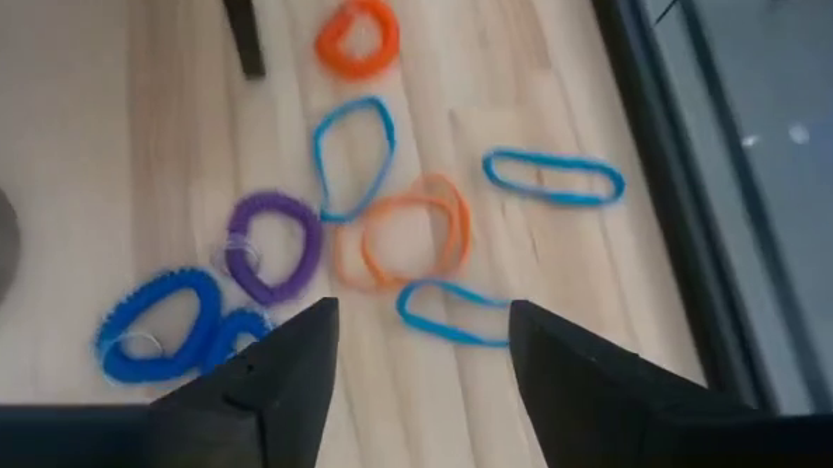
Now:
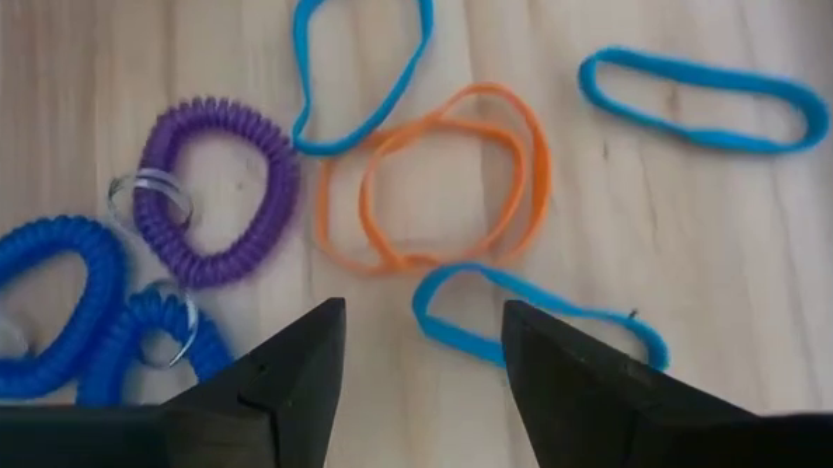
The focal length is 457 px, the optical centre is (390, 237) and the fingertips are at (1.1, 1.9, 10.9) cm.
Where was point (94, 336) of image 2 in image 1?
[207, 340]
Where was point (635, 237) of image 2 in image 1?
[524, 259]
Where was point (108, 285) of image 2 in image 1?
[213, 308]
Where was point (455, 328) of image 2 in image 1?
[423, 319]
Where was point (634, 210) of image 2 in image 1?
[522, 243]
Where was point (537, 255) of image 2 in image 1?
[468, 272]
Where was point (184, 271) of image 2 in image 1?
[259, 296]
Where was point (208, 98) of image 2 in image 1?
[263, 192]
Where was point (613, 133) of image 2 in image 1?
[506, 198]
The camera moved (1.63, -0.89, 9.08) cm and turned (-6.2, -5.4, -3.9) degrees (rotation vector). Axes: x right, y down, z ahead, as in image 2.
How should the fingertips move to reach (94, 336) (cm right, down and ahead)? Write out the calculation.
Same point in image 1: (207, 340)
Lens distortion: small
Without the rotation = (207, 340) rotated by (6.2, 5.4, 3.9) degrees = (253, 276)
Parallax in x = 253 - 94 = 159 px
Pixels from centre = 253 - 390 = -137 px
Depth = (focal length * move right - pixels from centre * move ahead) / parallax = (457 * 1.63 - (-137) * 9.08) / 159 = (744.91 - (-1243.96)) / 159 = 1988.87 / 159 = 12.5 cm
Right of the camera = (x - centre x) * depth / focal length = (94 - 390) * 12.5 / 457 = -8.1 cm
Down from the camera = (y - centre y) * depth / focal length = (336 - 237) * 12.5 / 457 = 2.7 cm
From the fingertips = (right, down, depth) - fingertips = (-8.1, 2.7, 12.5) - (1.1, 1.9, 10.9) = (-9.2, 0.8, 1.6) cm
Between the fingers? no
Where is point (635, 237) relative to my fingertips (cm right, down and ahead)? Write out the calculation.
Same point in image 1: (524, 259)
Lens distortion: small
Without the rotation = (524, 259) rotated by (6.2, 5.4, 3.9) degrees = (572, 220)
Parallax in x = 572 - 635 = -63 px
Pixels from centre = 572 - 390 = 182 px
Depth = (focal length * move right - pixels from centre * move ahead) / parallax = (457 * 1.63 - 182 * 9.08) / (-63) = (744.91 - 1652.56) / (-63) = -907.65 / (-63) = 14.4 cm
Right of the camera = (x - centre x) * depth / focal length = (635 - 390) * 14.4 / 457 = 7.7 cm
Down from the camera = (y - centre y) * depth / focal length = (237 - 237) * 14.4 / 457 = 0.0 cm
From the fingertips = (right, down, depth) - fingertips = (7.7, 0.0, 14.4) - (1.1, 1.9, 10.9) = (6.6, -1.9, 3.5) cm
Between the fingers? no
